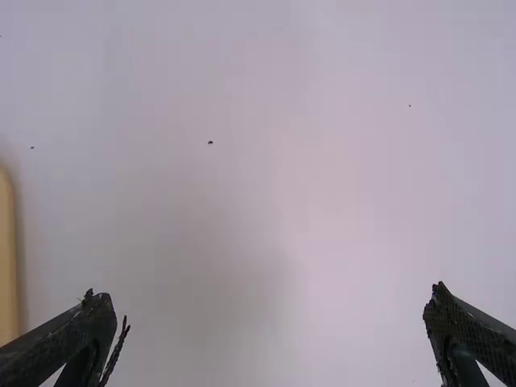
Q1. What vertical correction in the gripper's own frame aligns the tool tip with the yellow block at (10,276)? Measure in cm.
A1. You'd move 4.8 centimetres down.

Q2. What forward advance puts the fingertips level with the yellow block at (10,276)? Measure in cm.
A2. It's 7.1 centimetres.

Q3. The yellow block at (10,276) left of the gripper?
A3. Yes

